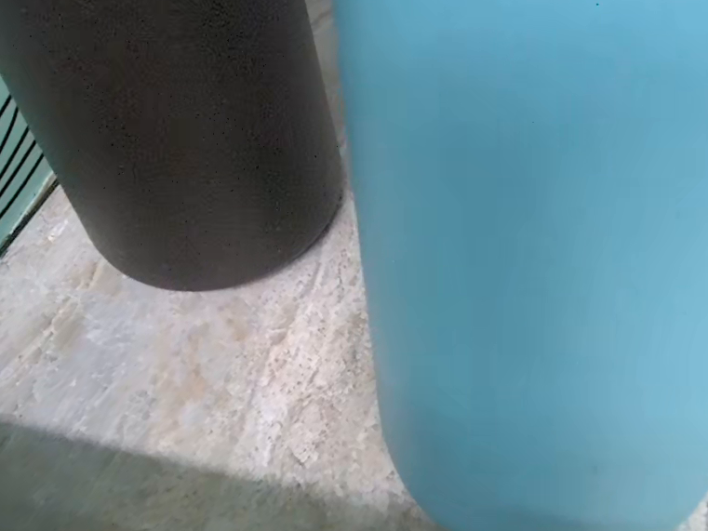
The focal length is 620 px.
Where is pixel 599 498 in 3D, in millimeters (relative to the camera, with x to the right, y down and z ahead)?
(53, 47, 124)

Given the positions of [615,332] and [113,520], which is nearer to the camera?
[615,332]

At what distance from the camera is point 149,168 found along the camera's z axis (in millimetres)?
206

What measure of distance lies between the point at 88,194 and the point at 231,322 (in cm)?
6.1

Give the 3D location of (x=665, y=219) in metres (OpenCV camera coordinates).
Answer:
(0.039, -0.005, 0.074)

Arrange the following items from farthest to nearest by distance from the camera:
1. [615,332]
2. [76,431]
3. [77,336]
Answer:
1. [77,336]
2. [76,431]
3. [615,332]

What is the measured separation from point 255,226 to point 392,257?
0.410ft

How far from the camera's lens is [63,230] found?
28.7 centimetres

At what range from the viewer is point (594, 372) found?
9.5 cm

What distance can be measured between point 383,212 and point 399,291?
0.051 ft

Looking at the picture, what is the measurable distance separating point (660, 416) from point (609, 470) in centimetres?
1.9

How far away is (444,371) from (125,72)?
0.12 meters

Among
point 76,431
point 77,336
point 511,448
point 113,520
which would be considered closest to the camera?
point 511,448

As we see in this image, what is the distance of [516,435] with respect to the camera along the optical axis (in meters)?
0.12

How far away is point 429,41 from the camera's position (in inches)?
2.92

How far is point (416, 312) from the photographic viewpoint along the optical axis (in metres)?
0.11

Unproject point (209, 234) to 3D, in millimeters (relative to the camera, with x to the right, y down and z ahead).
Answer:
(-48, -8, 223)

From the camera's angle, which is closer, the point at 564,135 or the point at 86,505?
the point at 564,135

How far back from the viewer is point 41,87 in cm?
19.1

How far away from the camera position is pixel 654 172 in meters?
0.07

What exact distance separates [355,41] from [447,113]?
0.02m

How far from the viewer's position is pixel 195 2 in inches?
7.04

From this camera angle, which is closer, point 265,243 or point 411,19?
point 411,19
